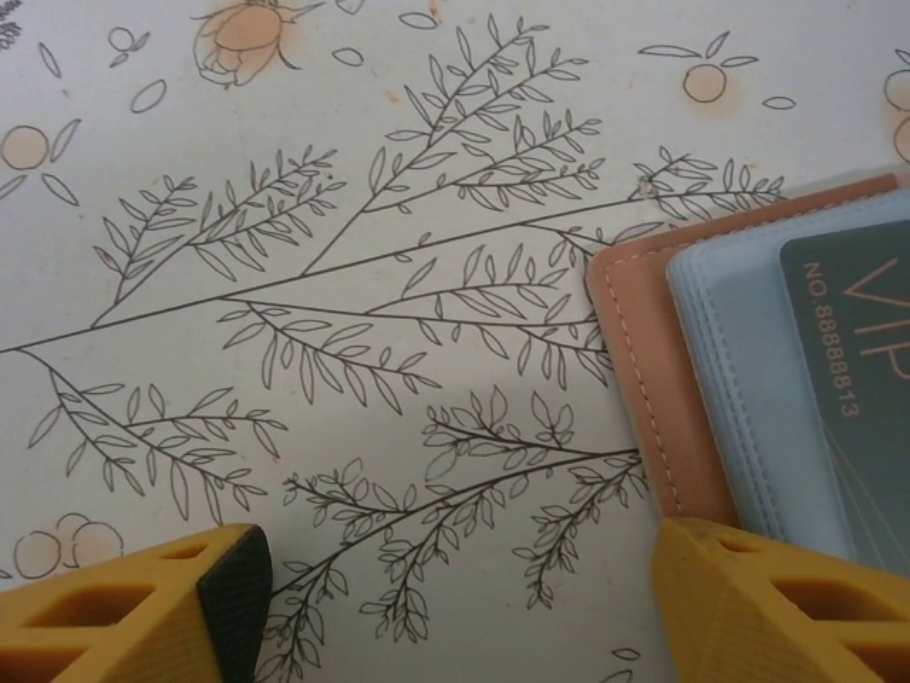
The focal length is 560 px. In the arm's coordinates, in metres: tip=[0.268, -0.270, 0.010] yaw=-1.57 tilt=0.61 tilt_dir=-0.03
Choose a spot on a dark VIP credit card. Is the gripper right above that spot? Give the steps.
Dark VIP credit card: pixel (848, 278)
Going straight down, the gripper lands at: (460, 546)
Error right in the image ≈ 0.064 m
Error up in the image ≈ 0.043 m
Image right, in the arm's axes = (cos(yaw), sin(yaw)) = (cos(-1.57), sin(-1.57)) = (0.001, -1.000)
Image up, in the arm's axes = (-sin(yaw), cos(yaw)) = (1.000, 0.001)
Move = error right × image right + error up × image up = 0.064 × (0.001, -1.000) + 0.043 × (1.000, 0.001) = (0.043, -0.064) m
Target = tip + move = (0.268, -0.270) + (0.043, -0.064) = (0.311, -0.334) m
Length of the move = √(0.043² + (-0.064)²) = 0.077 m
Lined up (within 0.02 m)? 0.077 ≥ 0.02, so no
